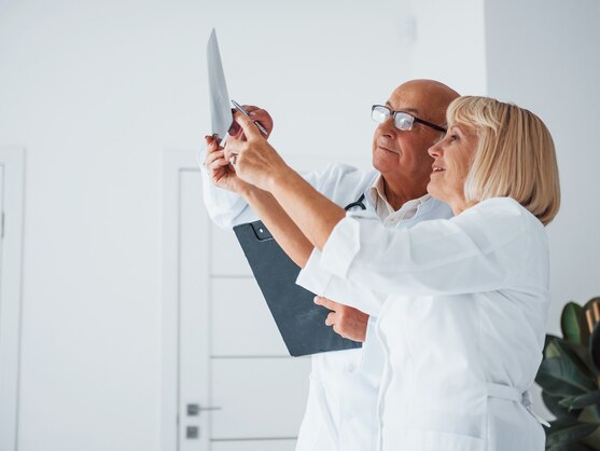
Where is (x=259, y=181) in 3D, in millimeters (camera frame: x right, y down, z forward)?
(-63, -67, 1105)

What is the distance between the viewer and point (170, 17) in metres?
3.52

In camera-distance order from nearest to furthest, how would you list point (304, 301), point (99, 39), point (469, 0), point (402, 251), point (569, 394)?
1. point (402, 251)
2. point (304, 301)
3. point (569, 394)
4. point (469, 0)
5. point (99, 39)

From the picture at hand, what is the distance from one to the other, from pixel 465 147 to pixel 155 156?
241cm

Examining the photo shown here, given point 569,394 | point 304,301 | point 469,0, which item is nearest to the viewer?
point 304,301

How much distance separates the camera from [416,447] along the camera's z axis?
1057 millimetres

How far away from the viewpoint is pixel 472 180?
1.16 meters

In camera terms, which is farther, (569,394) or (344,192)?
(569,394)

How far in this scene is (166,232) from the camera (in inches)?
132

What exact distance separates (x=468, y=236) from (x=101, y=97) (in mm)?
2771

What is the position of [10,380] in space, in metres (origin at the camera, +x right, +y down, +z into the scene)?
(-1.27, 0.68, 3.17)

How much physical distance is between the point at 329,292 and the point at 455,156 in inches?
12.5

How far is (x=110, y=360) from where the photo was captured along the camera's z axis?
128 inches

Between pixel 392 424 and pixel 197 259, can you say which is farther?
pixel 197 259

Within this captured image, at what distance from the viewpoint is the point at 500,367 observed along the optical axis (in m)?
1.06

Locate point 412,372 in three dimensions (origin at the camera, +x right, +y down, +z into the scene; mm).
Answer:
(170, 223, 1090)

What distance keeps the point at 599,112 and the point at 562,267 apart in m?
0.64

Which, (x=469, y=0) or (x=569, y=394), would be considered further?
(x=469, y=0)

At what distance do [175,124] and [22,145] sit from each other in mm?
703

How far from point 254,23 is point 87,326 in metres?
1.68

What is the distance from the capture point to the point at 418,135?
5.55ft

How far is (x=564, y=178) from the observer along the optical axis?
2836 mm

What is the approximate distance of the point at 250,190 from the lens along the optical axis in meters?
1.36
